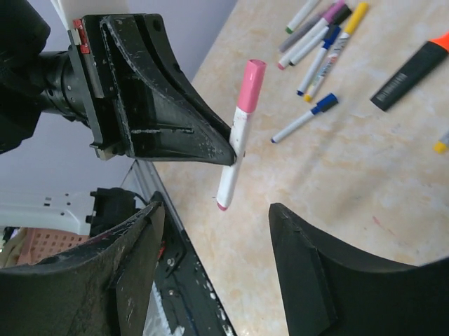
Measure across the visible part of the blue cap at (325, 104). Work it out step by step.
True size ≈ 3.3 cm
Edges: (313, 113), (336, 97)
Size in pixels = √((336 - 313)² + (113 - 97)²) = 28 px
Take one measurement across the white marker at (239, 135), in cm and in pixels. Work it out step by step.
True size ≈ 1.2 cm
Edges: (231, 133), (248, 137)
Size in pixels = √((248 - 231)² + (137 - 133)²) = 17 px
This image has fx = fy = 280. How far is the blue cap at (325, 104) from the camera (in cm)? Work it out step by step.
Distance from the camera = focal length × true size / size in pixels = 280 × 3.3 / 28 = 33.0 cm
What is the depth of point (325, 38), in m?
0.380
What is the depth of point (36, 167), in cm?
68.7
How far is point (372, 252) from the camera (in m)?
0.264
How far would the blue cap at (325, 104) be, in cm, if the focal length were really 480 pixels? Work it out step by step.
Distance from the camera = focal length × true size / size in pixels = 480 × 3.3 / 28 = 56.6 cm
